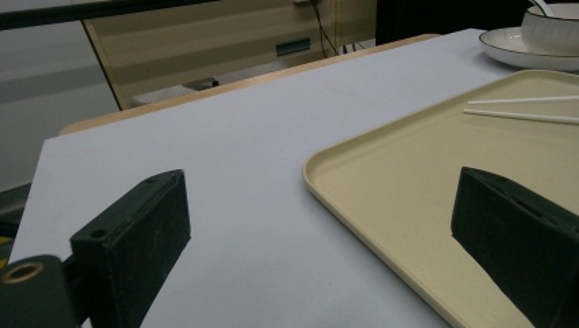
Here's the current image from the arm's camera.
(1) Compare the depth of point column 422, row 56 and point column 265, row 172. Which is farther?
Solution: point column 422, row 56
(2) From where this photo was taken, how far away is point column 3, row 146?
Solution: 109.1 cm
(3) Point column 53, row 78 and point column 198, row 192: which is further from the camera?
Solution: point column 53, row 78
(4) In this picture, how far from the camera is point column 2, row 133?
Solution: 107.2 cm
